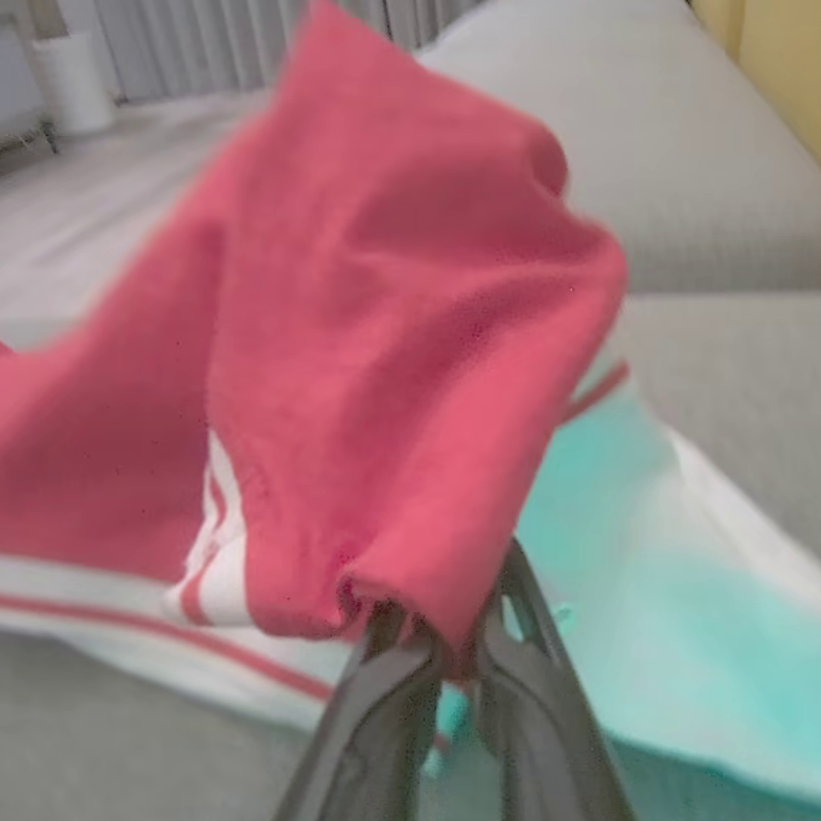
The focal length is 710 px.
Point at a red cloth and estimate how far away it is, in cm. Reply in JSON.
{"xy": [308, 385], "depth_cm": 10.4}
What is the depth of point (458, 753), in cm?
14.6
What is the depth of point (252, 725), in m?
0.16
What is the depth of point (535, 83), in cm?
77.9
